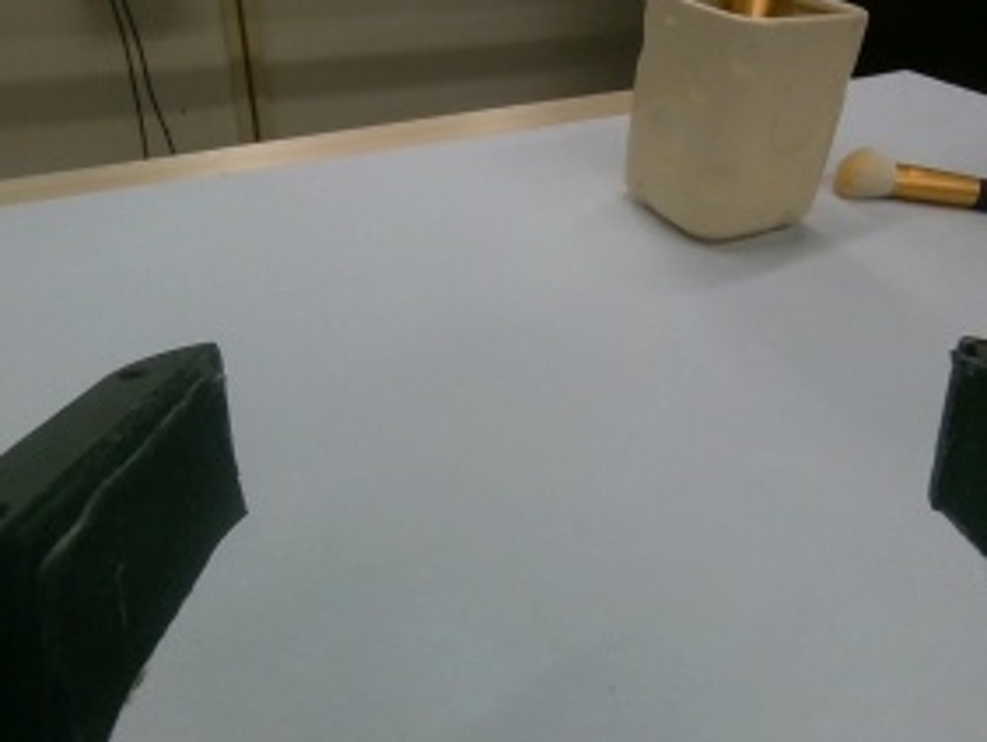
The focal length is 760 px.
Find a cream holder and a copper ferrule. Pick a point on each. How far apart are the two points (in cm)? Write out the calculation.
Cream holder: pixel (740, 78), depth: about 32.7 cm
Copper ferrule: pixel (922, 183), depth: about 42.8 cm
Offset across the image: about 13.7 cm
Depth offset = 42.8 - 32.7 = 10.1 cm
Straight-line distance = sqrt(offset across the image^2 + depth offset^2) = sqrt(13.7^2 + 10.1^2) = 17.0 cm
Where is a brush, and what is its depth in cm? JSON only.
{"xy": [869, 176], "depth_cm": 43.0}
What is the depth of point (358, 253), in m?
0.35
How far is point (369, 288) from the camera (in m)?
0.33
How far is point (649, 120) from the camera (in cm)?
37.7
